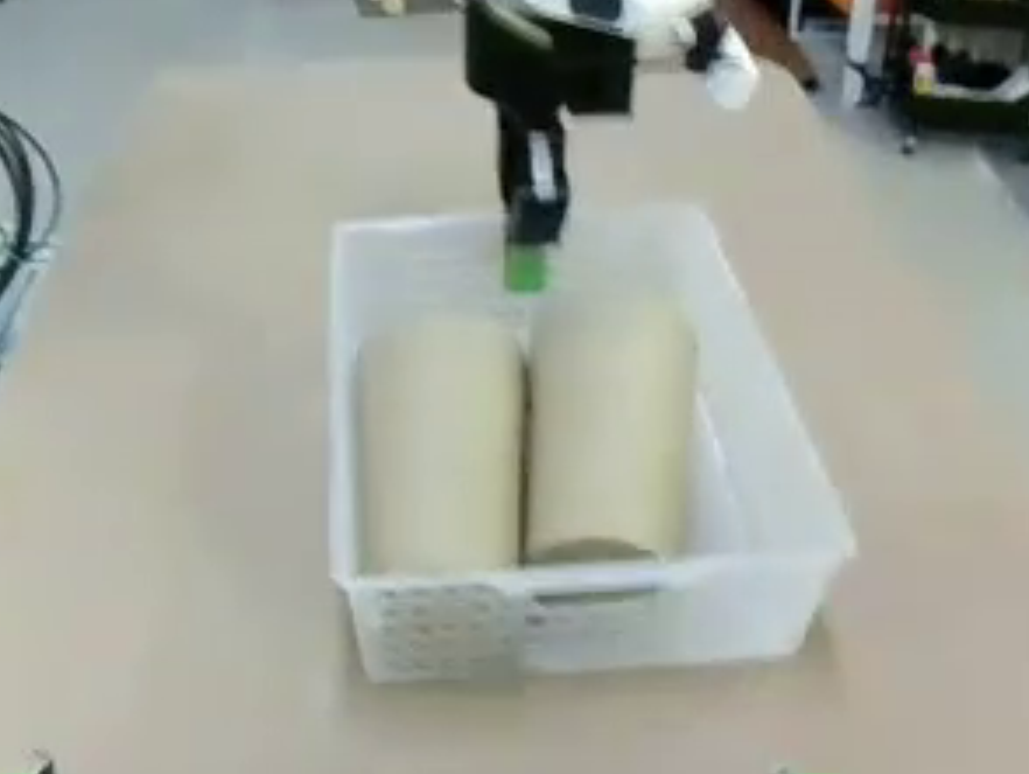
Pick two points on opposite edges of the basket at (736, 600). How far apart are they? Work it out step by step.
True size ≈ 21.1 cm
Opposite edges: (331, 456), (803, 427)
Size in pixels = √((803 − 331)² + (456 − 427)²) = 473 px
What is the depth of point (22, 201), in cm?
98.9
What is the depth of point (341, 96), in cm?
104.4
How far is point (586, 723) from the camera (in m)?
0.524
